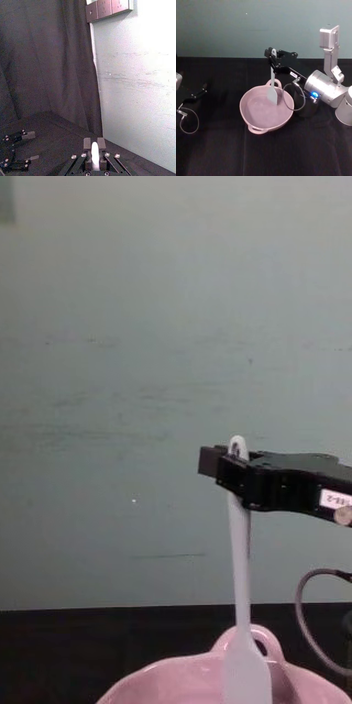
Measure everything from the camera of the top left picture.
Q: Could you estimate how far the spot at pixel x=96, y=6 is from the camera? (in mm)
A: 741 mm
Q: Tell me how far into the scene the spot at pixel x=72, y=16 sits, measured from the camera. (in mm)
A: 797 mm
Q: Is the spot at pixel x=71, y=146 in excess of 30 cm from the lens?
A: Yep
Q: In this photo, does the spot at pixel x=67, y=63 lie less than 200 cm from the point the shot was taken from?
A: Yep
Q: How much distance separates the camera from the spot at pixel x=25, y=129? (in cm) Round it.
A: 68 cm
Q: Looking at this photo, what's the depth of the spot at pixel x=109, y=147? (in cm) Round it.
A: 49 cm
